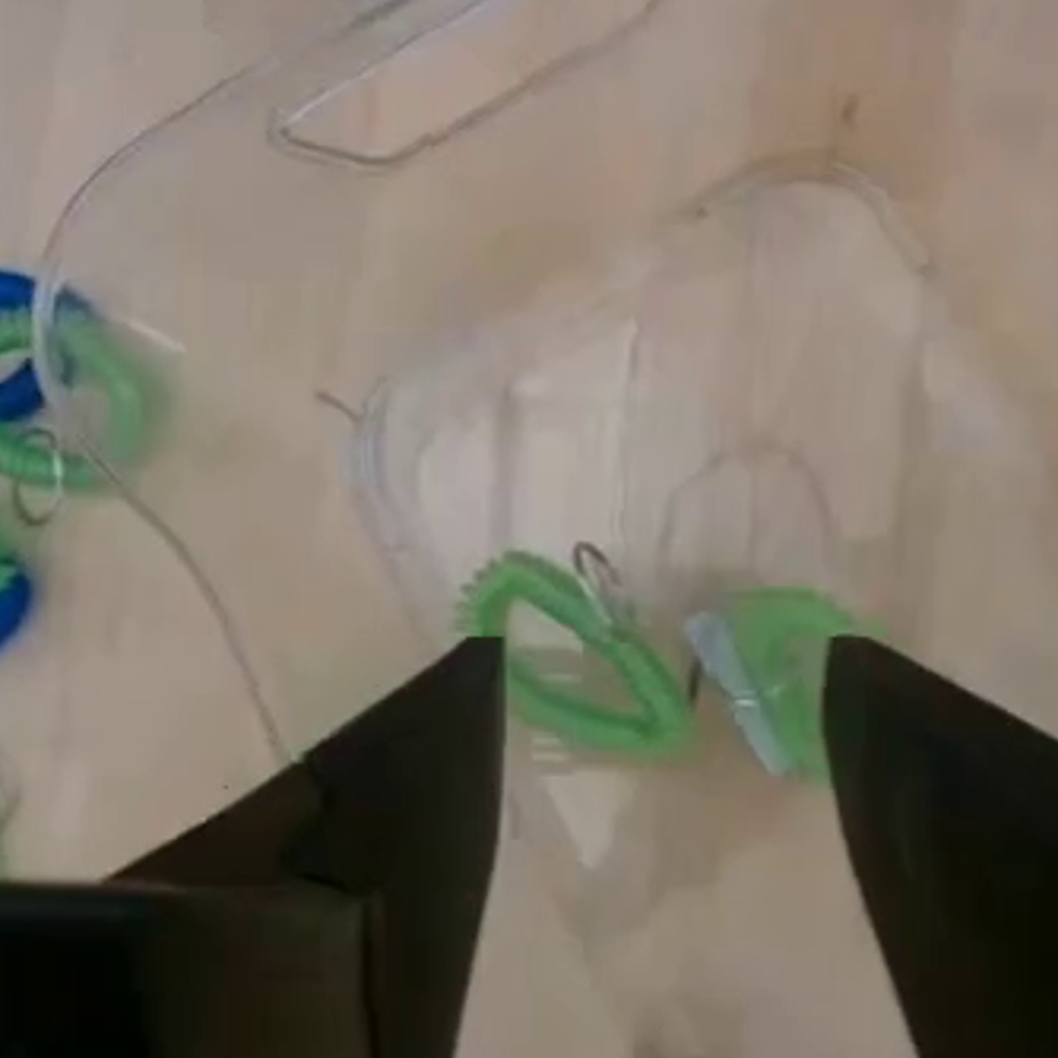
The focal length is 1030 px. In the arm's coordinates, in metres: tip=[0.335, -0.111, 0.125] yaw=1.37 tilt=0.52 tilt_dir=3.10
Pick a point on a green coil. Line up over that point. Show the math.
Green coil: pixel (1, 445)
Spot straight below the gripper: (638, 684)
Gap right in the image ≈ -0.158 m
Gap up in the image ≈ 0.059 m
Image right, in the arm's axes = (cos(yaw), sin(yaw)) = (cos(1.37), sin(1.37)) = (0.199, 0.980)
Image up, in the arm's axes = (-sin(yaw), cos(yaw)) = (-0.980, 0.199)
Move = gap right * image right + gap up * image up = -0.158 * (0.199, 0.980) + 0.059 * (-0.980, 0.199) = (-0.089, -0.143) m
Target = tip + move = (0.335, -0.111) + (-0.089, -0.143) = (0.246, -0.254) m
Length of the move = sqrt((-0.089)^2 + (-0.143)^2) = 0.168 m
Already lined up (within 0.02 m)? 0.168 >= 0.02, so no
